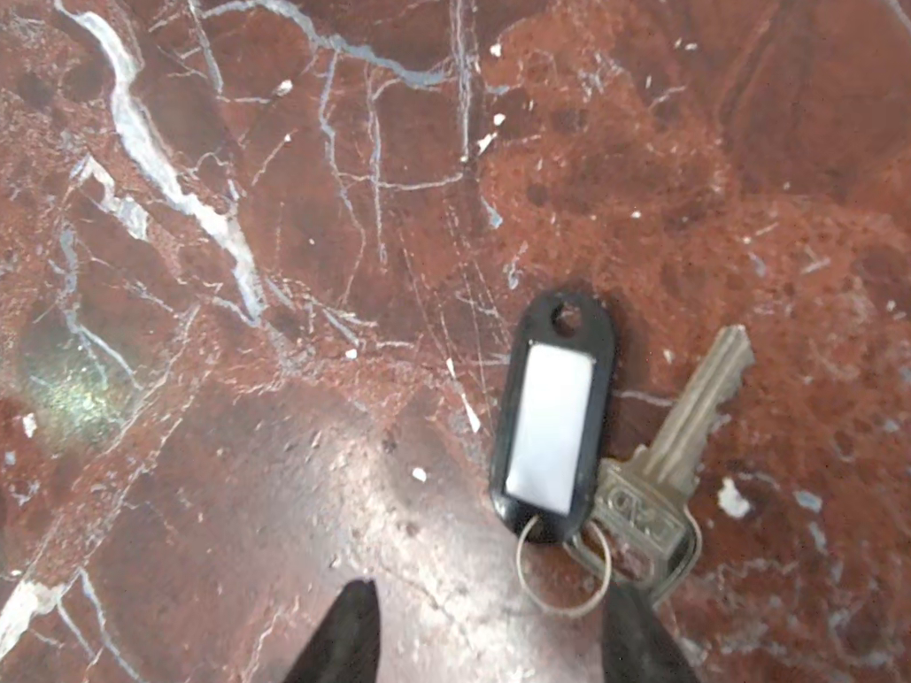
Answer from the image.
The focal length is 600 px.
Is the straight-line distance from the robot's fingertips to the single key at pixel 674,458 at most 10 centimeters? yes
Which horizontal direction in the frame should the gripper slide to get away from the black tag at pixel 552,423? left
